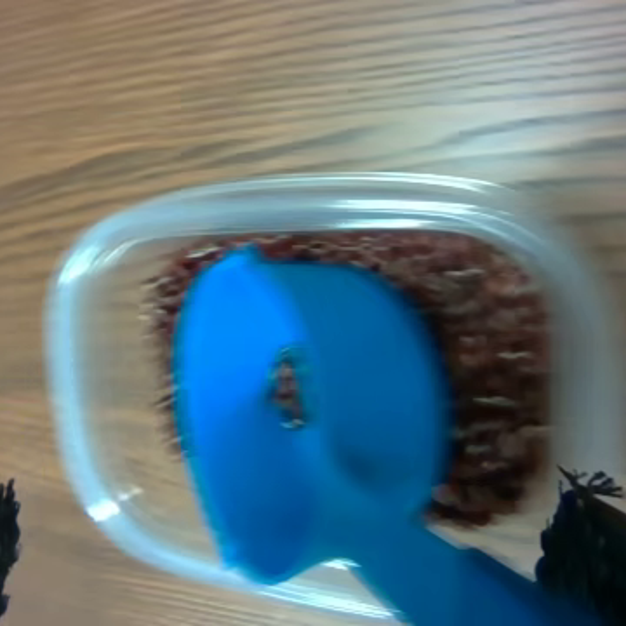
**Break down the path from the hand to the blue scoop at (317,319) into its three gripper-frame parts. Report lengths in centimetres.**
right 0.8, up 0.3, forward 7.1

**If the jaws kept going straight ahead, would they pass within 3 centimetres of the bowl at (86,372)? Reply YES or NO.**
NO

**How far to go forward till I'm level with the bowl, in centimetres? Digits only.**
8.8

